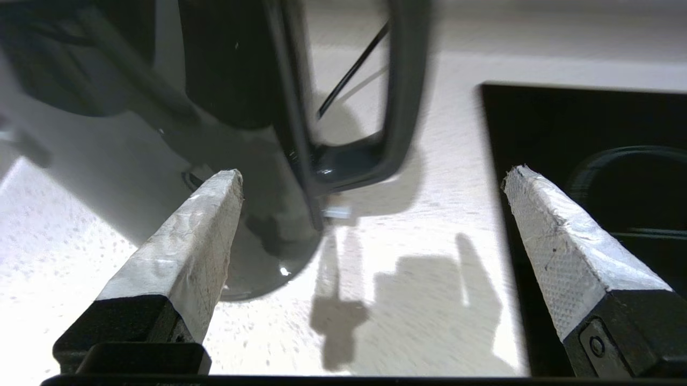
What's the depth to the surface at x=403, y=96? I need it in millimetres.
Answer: about 159 mm
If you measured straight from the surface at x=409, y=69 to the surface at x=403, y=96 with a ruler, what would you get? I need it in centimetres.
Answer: about 1.3 cm
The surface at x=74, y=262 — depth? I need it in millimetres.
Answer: about 286 mm
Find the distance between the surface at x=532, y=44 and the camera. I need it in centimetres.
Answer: about 40.6 cm
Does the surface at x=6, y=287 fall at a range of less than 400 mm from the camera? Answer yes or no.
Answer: yes
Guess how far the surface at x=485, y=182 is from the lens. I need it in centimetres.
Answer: about 32.9 cm
